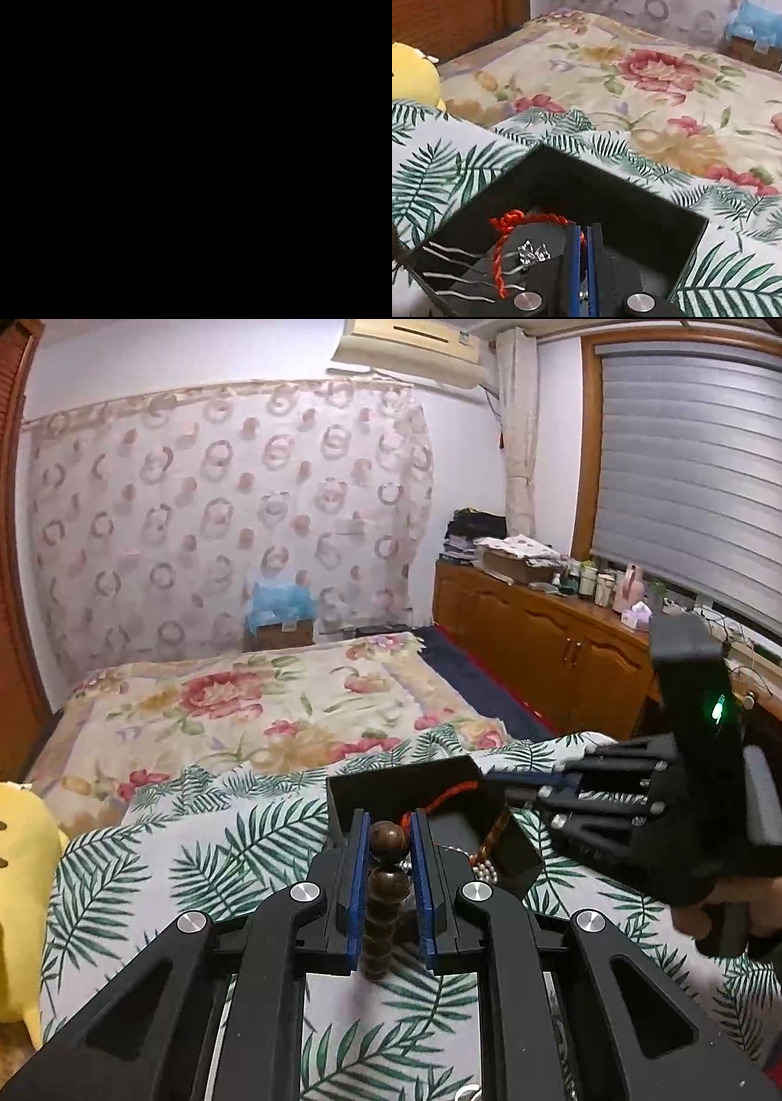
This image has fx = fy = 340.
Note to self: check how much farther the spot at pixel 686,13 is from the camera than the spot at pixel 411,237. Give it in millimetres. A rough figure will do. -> 1568 mm
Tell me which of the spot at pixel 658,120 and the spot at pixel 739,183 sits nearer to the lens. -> the spot at pixel 739,183
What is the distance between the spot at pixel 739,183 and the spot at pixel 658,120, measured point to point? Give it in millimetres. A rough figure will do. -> 269 mm
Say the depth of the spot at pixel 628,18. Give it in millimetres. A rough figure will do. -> 1984 mm
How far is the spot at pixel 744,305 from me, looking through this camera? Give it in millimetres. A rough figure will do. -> 202 mm
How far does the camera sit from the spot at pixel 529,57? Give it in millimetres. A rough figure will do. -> 1039 mm
